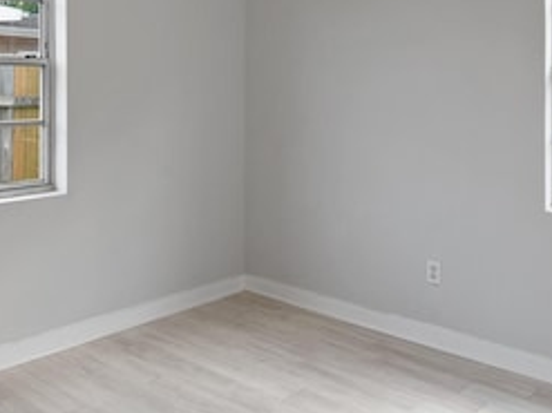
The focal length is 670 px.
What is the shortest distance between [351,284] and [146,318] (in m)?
1.25

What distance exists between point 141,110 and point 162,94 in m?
0.19

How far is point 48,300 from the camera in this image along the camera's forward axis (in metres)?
3.47

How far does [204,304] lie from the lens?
4.44m

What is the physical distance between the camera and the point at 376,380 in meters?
3.56

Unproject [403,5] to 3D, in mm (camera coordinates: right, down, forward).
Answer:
(692, -1140, 3889)

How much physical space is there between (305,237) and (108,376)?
1644mm

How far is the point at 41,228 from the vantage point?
3.38 meters

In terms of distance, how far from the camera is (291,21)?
4.32 m

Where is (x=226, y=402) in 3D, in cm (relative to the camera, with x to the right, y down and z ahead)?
(-25, 86, 318)

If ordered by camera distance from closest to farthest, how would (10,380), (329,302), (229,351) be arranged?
(10,380), (229,351), (329,302)

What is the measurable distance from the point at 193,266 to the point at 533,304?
186 centimetres

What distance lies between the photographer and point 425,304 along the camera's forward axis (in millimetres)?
4066

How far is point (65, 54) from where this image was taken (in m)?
3.36

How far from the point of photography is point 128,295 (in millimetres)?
3946

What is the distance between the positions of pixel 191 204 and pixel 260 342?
960 millimetres

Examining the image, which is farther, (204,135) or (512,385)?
(204,135)

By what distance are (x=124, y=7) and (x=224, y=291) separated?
2.02 metres

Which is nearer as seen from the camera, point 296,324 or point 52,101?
point 52,101

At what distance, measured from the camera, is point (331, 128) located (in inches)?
168

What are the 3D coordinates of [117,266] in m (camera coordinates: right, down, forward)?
(-0.92, 0.35, 3.85)

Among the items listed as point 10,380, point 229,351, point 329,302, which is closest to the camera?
point 10,380
